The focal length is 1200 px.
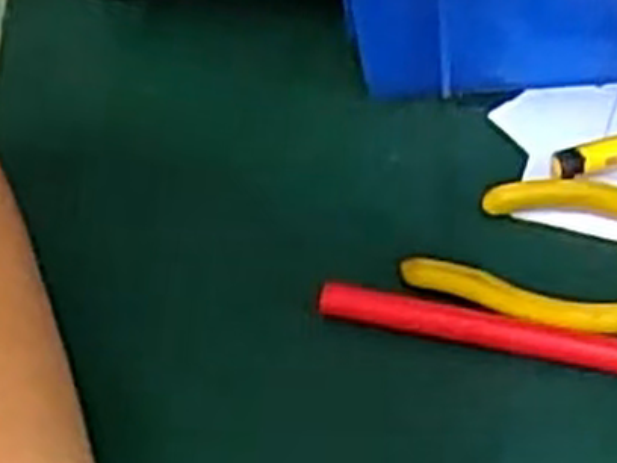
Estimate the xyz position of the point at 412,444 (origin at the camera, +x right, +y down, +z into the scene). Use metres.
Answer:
(0.026, 0.054, 0.302)

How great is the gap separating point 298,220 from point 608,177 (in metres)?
0.091

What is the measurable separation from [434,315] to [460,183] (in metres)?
0.046

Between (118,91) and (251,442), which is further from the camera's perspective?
(118,91)

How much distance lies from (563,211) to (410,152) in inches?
1.99

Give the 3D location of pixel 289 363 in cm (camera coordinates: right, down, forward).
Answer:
(-0.5, 3.5, 32.1)

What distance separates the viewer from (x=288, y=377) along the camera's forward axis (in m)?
0.318

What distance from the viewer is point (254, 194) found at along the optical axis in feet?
1.196

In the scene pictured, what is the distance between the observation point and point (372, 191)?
352 millimetres

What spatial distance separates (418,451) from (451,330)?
0.035 meters

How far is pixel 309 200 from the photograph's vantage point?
357 mm

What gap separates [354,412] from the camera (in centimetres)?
30.9

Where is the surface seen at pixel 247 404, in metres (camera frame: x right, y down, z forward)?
(-0.016, 0.045, 0.315)

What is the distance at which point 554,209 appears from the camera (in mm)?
334

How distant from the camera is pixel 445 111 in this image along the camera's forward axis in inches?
14.24

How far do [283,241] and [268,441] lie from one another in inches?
2.69

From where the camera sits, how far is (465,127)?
1.171 feet

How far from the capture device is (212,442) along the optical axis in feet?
1.017

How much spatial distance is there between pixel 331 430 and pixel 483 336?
0.153 ft

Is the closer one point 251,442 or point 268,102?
point 251,442
